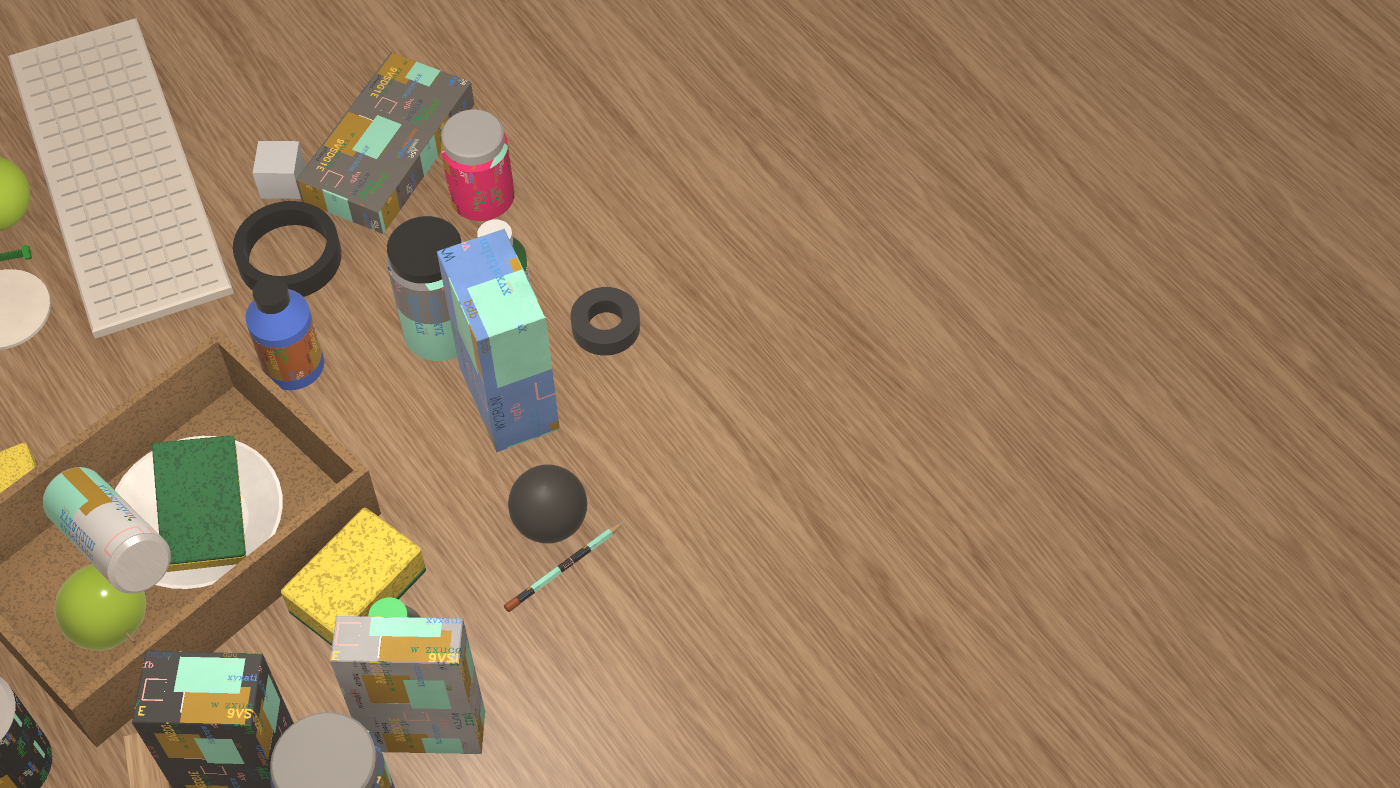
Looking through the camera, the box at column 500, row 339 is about one hundred sixty-three centimetres away.
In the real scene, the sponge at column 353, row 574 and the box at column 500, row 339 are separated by twenty-three centimetres, point to point.
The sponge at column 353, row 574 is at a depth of one hundred sixty-six centimetres.
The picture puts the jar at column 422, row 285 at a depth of one hundred seventy-one centimetres.
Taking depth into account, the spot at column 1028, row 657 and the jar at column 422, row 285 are sixty centimetres apart.
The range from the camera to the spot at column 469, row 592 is one hundred sixty-nine centimetres.
